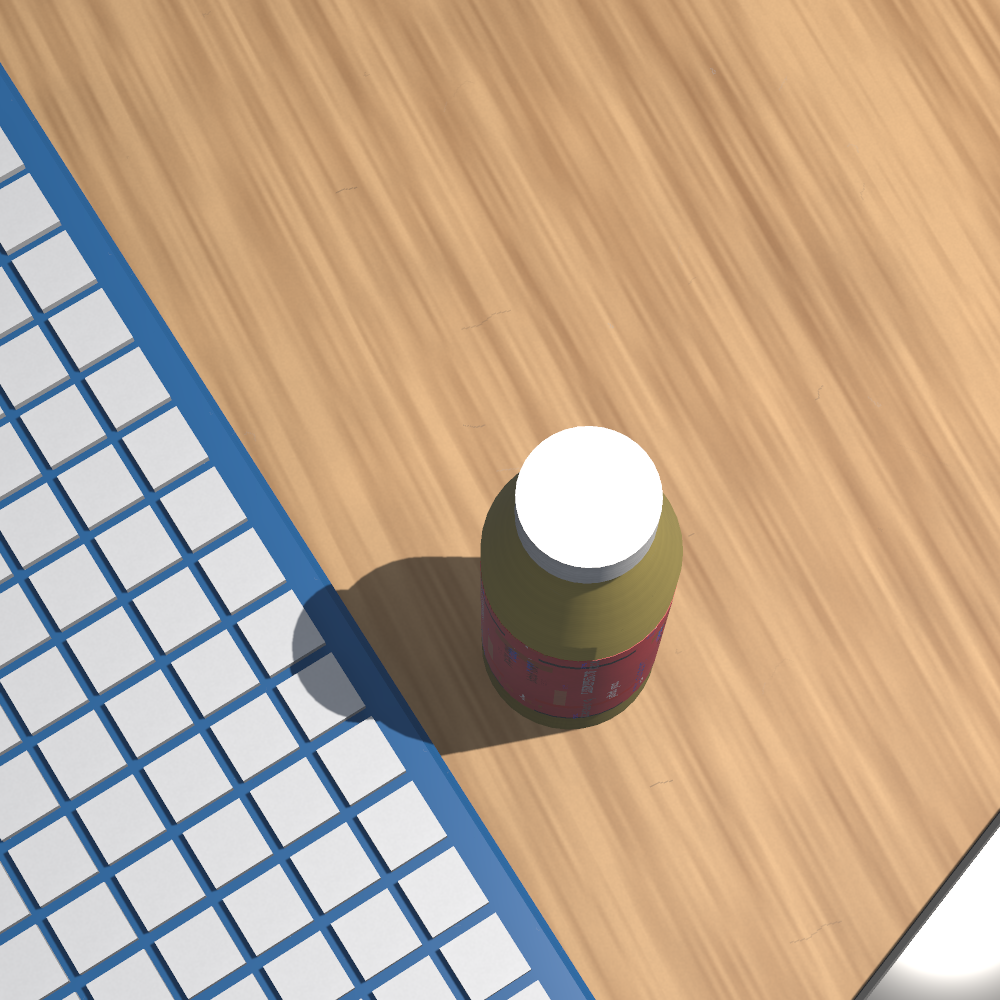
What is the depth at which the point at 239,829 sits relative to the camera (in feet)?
2.006

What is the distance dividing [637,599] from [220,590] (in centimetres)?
13.6

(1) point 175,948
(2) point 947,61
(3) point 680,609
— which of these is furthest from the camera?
(2) point 947,61

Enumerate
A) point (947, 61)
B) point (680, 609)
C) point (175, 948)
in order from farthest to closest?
1. point (947, 61)
2. point (680, 609)
3. point (175, 948)

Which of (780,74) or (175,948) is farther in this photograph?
(780,74)

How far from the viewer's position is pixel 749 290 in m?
0.668

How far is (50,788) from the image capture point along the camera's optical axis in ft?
2.024

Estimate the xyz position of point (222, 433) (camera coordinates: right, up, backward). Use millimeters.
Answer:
(-71, 17, -642)

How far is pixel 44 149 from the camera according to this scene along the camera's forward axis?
66.3cm

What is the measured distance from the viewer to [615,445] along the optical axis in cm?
51.3

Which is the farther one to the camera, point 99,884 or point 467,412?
point 467,412

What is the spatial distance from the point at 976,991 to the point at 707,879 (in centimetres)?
7.0

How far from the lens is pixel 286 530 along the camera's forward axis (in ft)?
2.084

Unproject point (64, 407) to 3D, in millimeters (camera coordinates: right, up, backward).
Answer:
(-111, 24, -641)

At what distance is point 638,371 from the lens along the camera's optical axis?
662 millimetres

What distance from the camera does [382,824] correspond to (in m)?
0.612

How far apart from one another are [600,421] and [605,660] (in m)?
0.113

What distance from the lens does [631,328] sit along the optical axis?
0.665 metres

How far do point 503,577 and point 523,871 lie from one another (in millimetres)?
115

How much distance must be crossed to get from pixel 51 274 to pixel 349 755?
14.9 centimetres

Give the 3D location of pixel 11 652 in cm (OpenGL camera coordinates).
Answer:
(-12.1, -3.8, -62.3)

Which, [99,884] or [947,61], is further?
[947,61]

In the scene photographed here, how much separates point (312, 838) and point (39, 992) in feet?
0.244
